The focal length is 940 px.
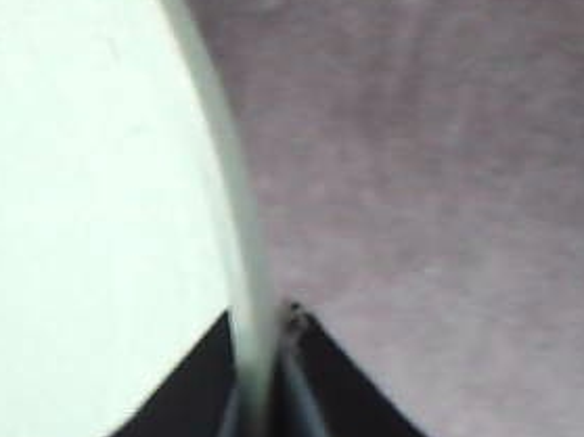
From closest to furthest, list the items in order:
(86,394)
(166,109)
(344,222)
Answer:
(166,109), (86,394), (344,222)

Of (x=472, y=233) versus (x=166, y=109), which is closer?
(x=166, y=109)

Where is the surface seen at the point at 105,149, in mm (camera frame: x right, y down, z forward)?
(-32, -12, 162)

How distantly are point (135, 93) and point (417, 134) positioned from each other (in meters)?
0.18

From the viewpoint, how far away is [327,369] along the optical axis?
11.2 centimetres

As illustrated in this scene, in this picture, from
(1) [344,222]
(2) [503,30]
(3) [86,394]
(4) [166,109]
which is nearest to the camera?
(4) [166,109]

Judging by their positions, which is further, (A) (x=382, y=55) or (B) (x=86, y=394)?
(A) (x=382, y=55)

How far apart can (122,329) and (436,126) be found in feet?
0.56

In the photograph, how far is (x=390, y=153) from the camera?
0.32 m

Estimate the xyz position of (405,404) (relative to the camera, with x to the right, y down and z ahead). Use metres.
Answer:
(0.038, 0.062, 0.322)

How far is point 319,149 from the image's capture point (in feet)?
1.08

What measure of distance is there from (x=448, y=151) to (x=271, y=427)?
20.6 cm

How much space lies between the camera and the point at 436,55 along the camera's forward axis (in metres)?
0.31

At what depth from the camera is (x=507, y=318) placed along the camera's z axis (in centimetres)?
30.6

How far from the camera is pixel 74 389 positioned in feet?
0.59

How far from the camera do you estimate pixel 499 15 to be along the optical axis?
0.30 m

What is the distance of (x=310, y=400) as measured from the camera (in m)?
0.10

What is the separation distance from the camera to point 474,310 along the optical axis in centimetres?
31.0

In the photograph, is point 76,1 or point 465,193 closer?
point 76,1

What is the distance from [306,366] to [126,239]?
6.2 centimetres

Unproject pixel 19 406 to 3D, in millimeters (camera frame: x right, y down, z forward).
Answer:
(-55, 38, 192)

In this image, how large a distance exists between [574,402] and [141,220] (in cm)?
18.7

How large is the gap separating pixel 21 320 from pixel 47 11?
0.06m
